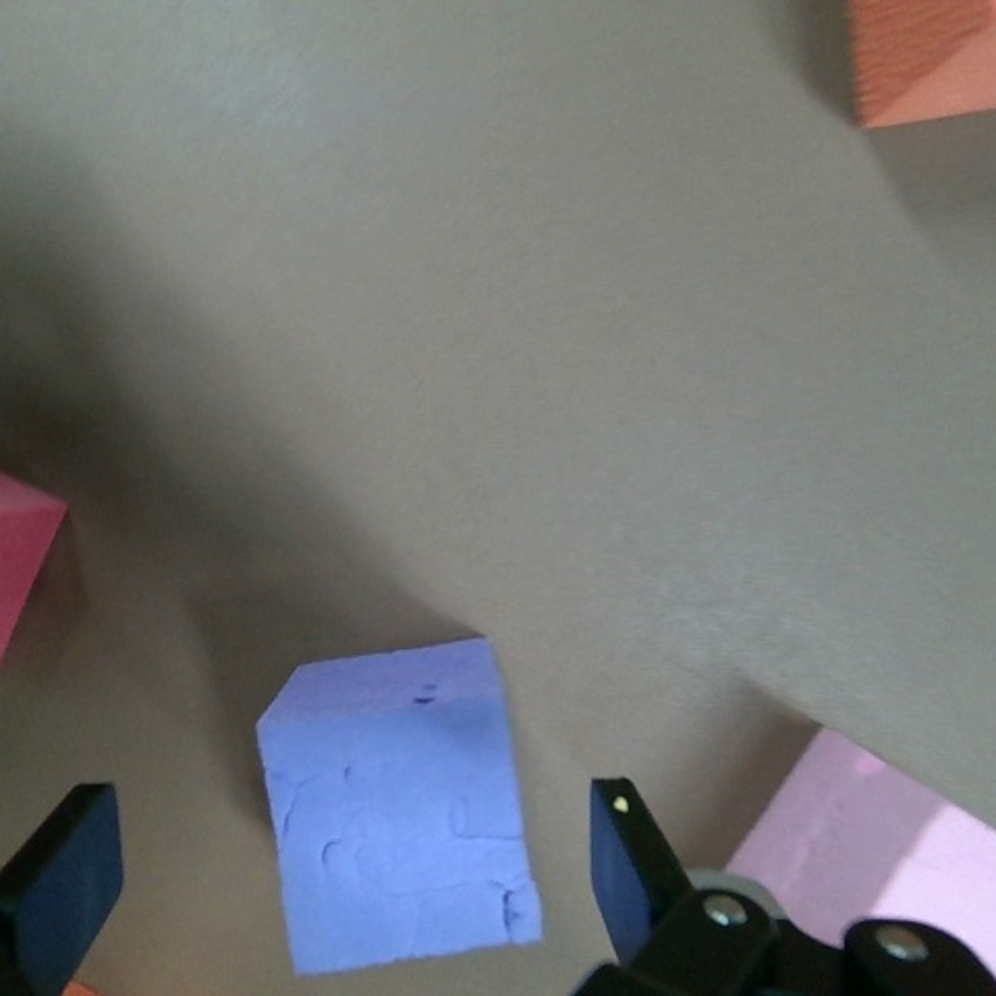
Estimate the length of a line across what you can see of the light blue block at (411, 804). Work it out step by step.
Real span ≈ 5.7 cm
Edges: (273, 826), (517, 788)
Span in the image = sqrt((517 - 273)^2 + (826 - 788)^2) = 247 px
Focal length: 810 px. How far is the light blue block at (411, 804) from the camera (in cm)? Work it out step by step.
Depth = focal length * real span / span in the image = 810 * 5.7 / 247 = 18.7 cm
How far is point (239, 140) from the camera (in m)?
0.24
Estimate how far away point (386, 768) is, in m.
0.18
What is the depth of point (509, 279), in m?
0.24
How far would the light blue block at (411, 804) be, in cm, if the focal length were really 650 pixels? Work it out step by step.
Depth = focal length * real span / span in the image = 650 * 5.7 / 247 = 15.0 cm
